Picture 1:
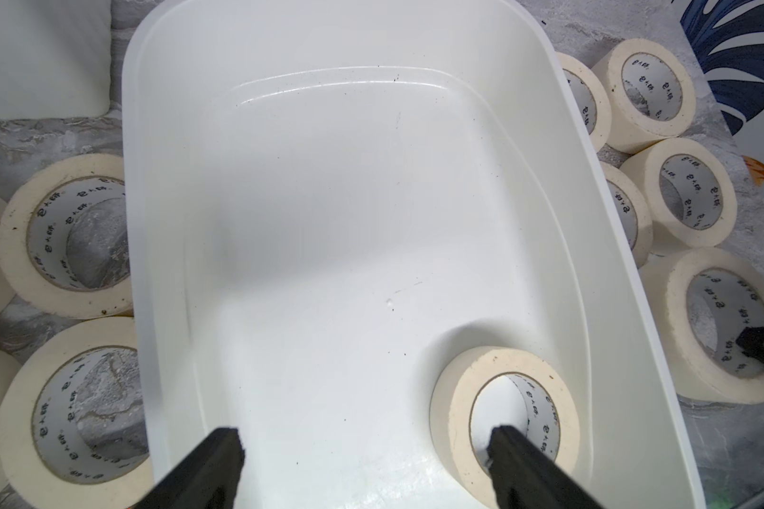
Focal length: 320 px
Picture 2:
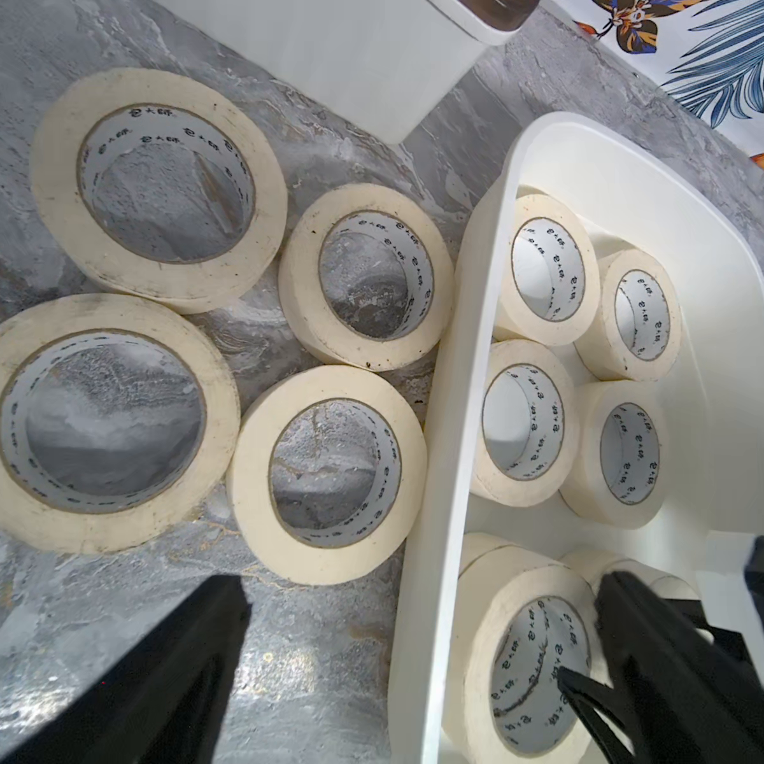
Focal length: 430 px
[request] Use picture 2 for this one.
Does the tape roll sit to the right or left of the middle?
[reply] Left
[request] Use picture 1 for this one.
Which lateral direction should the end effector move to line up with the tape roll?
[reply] Left
